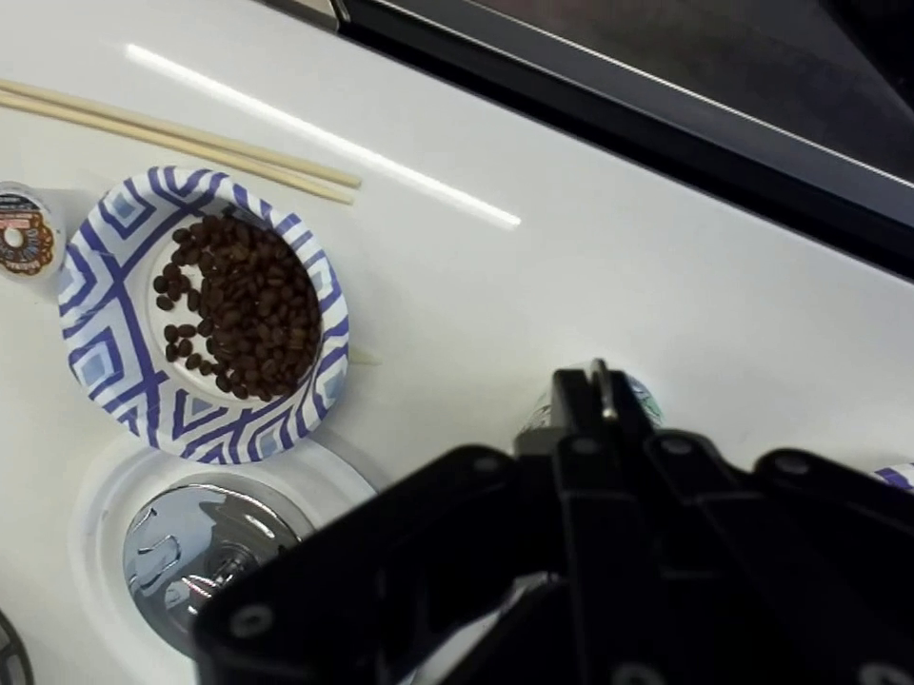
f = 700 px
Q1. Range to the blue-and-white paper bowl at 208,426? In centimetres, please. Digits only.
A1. 37.4

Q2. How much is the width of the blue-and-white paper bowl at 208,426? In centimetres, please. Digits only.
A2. 14.8

